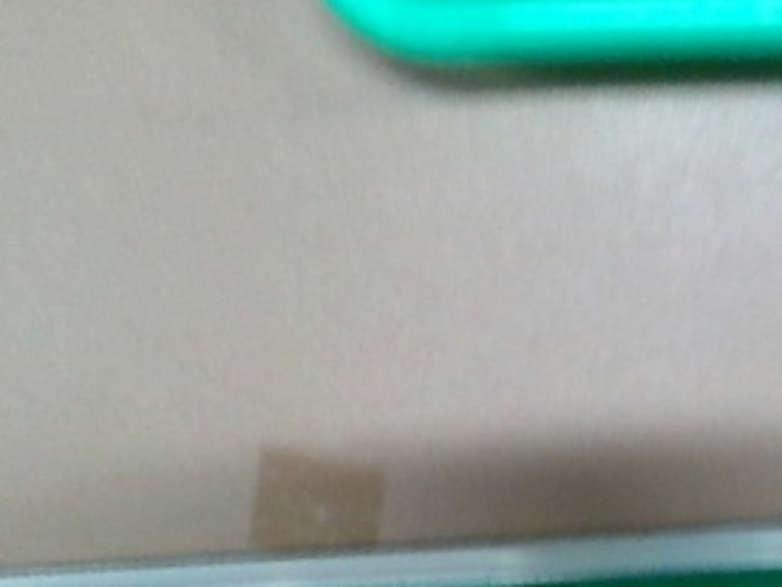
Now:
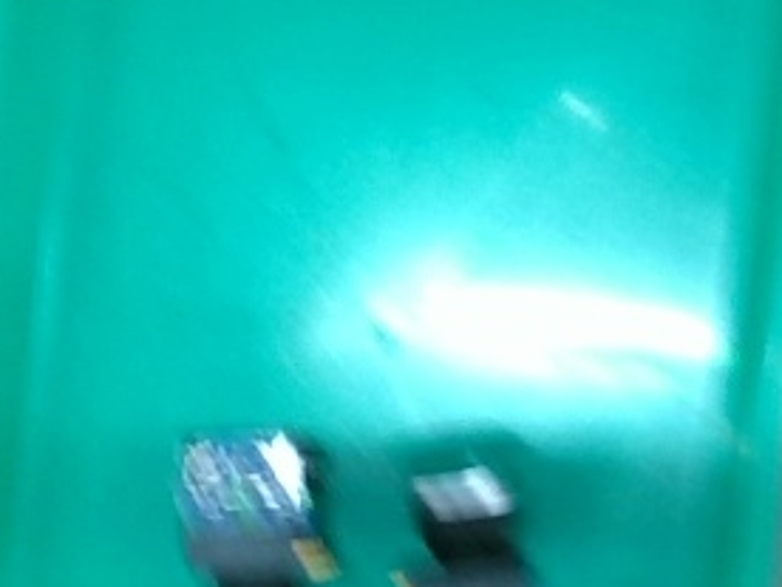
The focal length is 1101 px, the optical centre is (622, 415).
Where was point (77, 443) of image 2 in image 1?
out of view
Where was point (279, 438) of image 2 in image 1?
out of view
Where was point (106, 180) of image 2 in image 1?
out of view
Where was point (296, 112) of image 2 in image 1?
out of view
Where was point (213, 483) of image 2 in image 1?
out of view
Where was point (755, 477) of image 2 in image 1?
out of view
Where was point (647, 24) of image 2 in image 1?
out of view
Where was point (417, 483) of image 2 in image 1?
out of view
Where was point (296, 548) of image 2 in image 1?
out of view
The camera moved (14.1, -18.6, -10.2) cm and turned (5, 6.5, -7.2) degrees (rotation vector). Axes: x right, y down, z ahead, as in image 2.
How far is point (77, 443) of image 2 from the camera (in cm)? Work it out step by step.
Match in image 1: out of view, so can't triangulate
Depth by eye ≈ 33.9 cm
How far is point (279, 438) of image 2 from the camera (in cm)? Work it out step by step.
Match in image 1: out of view, so can't triangulate
Depth by eye ≈ 31.9 cm
